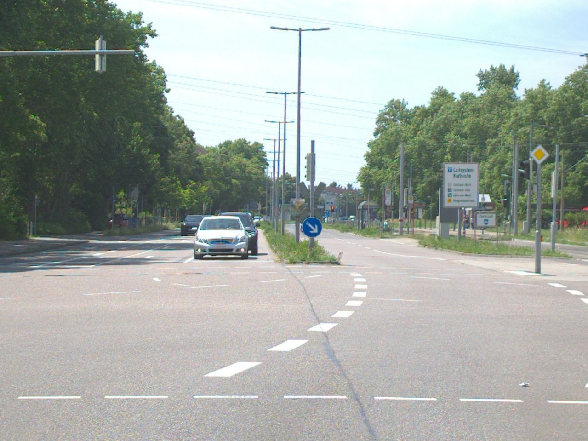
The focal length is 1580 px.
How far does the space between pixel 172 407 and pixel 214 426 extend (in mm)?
982

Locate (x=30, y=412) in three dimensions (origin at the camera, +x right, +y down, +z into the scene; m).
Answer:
(-1.96, 1.41, 11.69)

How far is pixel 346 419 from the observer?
37.5 feet

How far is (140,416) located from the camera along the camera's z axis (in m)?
11.5

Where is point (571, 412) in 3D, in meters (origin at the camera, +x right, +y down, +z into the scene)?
(2.14, 1.47, 12.12)

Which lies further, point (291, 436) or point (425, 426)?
point (425, 426)

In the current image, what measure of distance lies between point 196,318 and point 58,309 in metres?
3.13

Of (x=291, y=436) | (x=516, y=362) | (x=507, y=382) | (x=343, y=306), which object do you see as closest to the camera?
(x=291, y=436)

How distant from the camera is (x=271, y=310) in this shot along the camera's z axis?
80.3 feet

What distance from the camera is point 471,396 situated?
1321cm

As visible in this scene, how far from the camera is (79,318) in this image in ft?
72.3

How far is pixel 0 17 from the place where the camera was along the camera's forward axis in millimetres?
48944

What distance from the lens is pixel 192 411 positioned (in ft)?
38.5

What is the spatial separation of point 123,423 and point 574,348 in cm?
843

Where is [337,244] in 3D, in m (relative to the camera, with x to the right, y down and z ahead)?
(1.26, 0.71, 45.94)

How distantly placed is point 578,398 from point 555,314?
11.6 metres

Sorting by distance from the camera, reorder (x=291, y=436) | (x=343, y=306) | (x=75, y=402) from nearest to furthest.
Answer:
(x=291, y=436) → (x=75, y=402) → (x=343, y=306)

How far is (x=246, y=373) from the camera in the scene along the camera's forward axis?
14.8 m

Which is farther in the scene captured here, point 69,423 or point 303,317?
point 303,317

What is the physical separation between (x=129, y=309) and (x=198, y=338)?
5.64 meters

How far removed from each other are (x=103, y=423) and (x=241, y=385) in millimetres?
2399

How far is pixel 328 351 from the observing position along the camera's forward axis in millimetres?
17250

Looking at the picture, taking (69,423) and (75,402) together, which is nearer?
(69,423)
